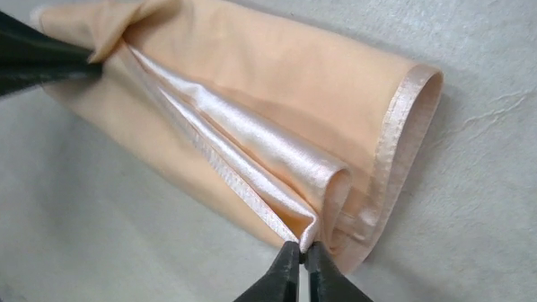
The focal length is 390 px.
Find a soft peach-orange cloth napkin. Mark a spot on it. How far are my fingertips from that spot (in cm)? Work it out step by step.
Where the fingertips would meet: at (303, 249), depth ≈ 15.0 cm
Soft peach-orange cloth napkin: at (276, 115), depth ≈ 18.8 cm
Forward = object depth - fingertip depth = 18.8 - 15.0 = 3.8 cm
Right of the fingertips ≈ -1.4 cm
Down from the fingertips ≈ -6.1 cm
Straight-line distance = √(forward² + right² + down²) = √(3.8² + (-1.4)² + (-6.1)²) = 7.3 cm
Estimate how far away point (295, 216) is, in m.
0.149
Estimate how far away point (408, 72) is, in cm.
15.2
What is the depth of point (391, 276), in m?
0.175
